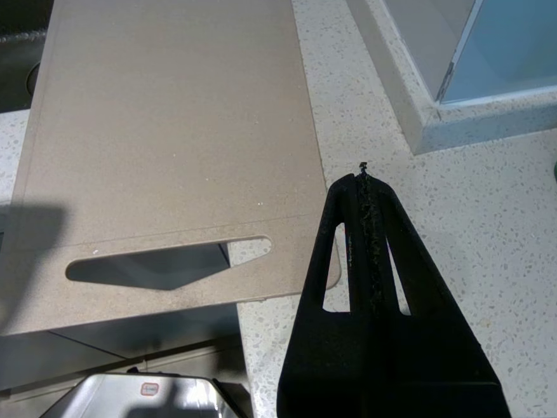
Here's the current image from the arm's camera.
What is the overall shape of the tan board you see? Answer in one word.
Rectangular

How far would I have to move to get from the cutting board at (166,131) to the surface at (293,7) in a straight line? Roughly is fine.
That's roughly 0.20 m.

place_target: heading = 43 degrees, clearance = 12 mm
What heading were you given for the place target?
The heading for the place target is 43 degrees.

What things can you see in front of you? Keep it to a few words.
A tan board, a speckled countertop, part of a sink, and a shiny metallic object below.

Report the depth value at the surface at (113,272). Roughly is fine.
Roughly 0.32 m from the viewpoint.

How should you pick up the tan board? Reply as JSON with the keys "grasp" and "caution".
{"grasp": "hook or pinch the rim beside the long slot", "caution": "keep it level and lift slowly, since one end hangs over the counter edge"}

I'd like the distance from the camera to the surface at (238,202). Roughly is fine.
Depth: 0.33 m.

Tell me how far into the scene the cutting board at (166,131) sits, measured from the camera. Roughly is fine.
Maybe 0.37 m.

